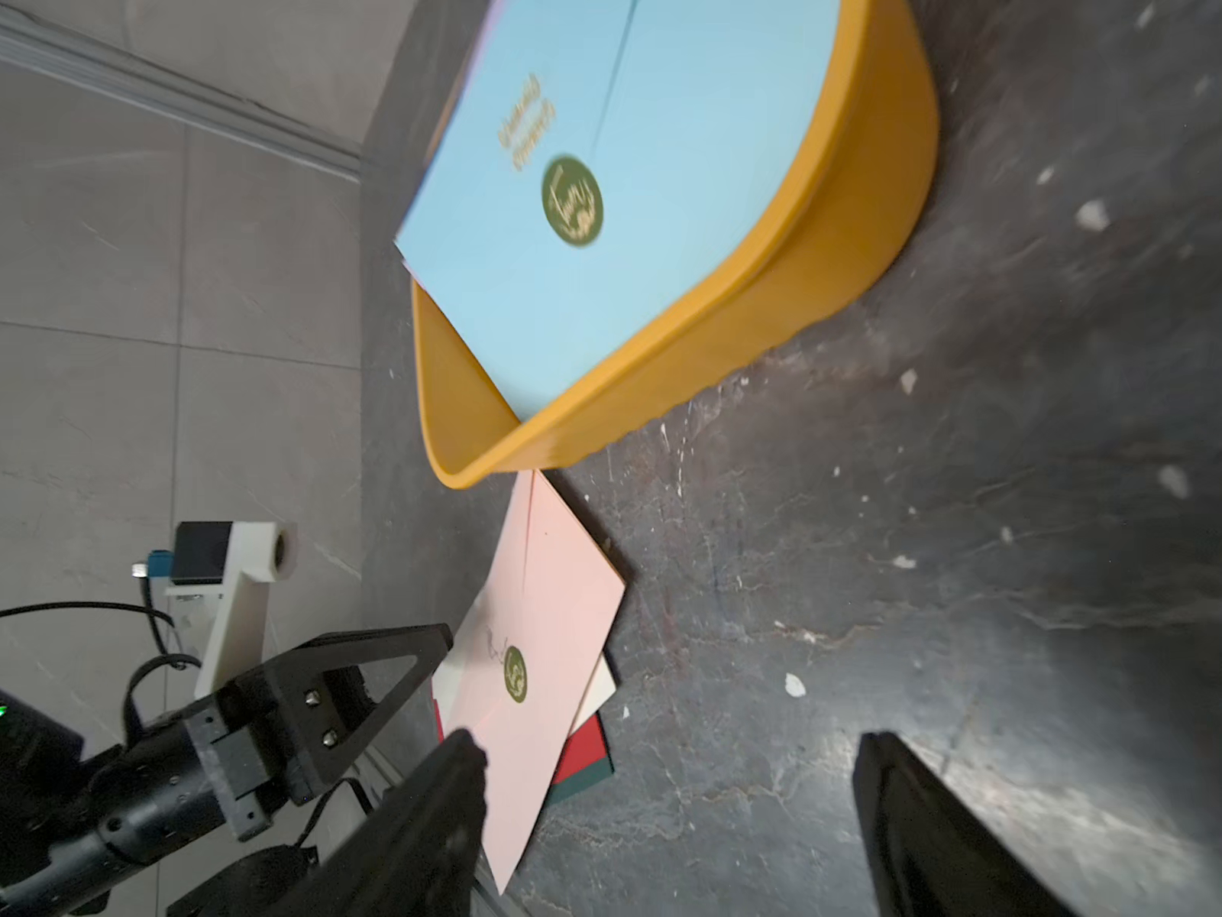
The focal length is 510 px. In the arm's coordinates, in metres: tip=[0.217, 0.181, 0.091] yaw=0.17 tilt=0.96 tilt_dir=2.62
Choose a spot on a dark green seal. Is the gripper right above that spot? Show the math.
Dark green seal: at (570, 189)
Where the gripper would land: (884, 667)
Offset right in the picture ≈ -0.080 m
Offset up in the picture ≈ 0.146 m
Picture right, in the arm's axes = (cos(yaw), sin(yaw)) = (cos(0.17), sin(0.17)) = (0.986, 0.169)
Picture up, in the arm's axes = (-sin(yaw), cos(yaw)) = (-0.169, 0.986)
Move = offset right × picture right + offset up × picture up = -0.080 × (0.986, 0.169) + 0.146 × (-0.169, 0.986) = (-0.104, 0.130) m
New position = tip + move = (0.217, 0.181) + (-0.104, 0.130) = (0.113, 0.311) m
Distance to move = √((-0.104)² + 0.130²) = 0.166 m
Lined up (within 0.02 m)? 0.166 ≥ 0.02, so no
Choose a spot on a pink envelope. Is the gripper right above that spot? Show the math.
Pink envelope: at (545, 609)
Where the gripper would land: (884, 667)
Offset right in the picture ≈ -0.190 m
Offset up in the picture ≈ -0.010 m, ignoring height (the point only appears above the landing spot because of the viewpoint)
Picture right, in the arm's axes = (cos(yaw), sin(yaw)) = (cos(0.17), sin(0.17)) = (0.986, 0.169)
Picture up, in the arm's axes = (-sin(yaw), cos(yaw)) = (-0.169, 0.986)
Move = offset right × picture right + offset up × picture up = -0.190 × (0.986, 0.169) + (-0.010) × (-0.169, 0.986) = (-0.186, -0.042) m
New position = tip + move = (0.217, 0.181) + (-0.186, -0.042) = (0.031, 0.139) m
Distance to move = √((-0.186)² + (-0.042)²) = 0.191 m
Lined up (within 0.02 m)? 0.191 ≥ 0.02, so no
